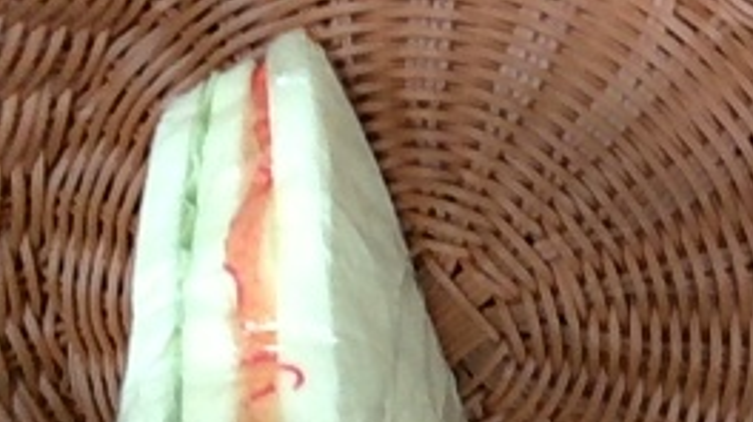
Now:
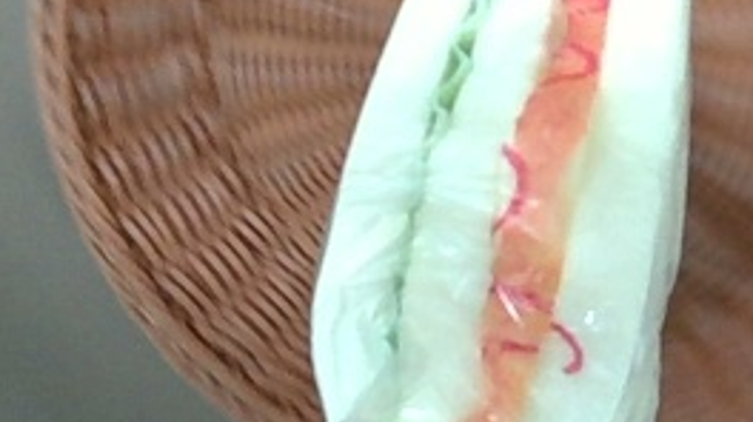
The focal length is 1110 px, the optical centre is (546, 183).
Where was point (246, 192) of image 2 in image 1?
out of view
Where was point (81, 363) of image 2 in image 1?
out of view
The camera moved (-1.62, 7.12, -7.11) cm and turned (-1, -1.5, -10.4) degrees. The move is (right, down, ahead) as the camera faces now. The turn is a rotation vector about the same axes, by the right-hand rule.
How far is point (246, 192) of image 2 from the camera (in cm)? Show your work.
Same point in image 1: out of view, so can't triangulate
Depth ≈ 39.0 cm
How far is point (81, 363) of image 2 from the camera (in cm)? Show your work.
Same point in image 1: out of view, so can't triangulate
Depth ≈ 43.4 cm
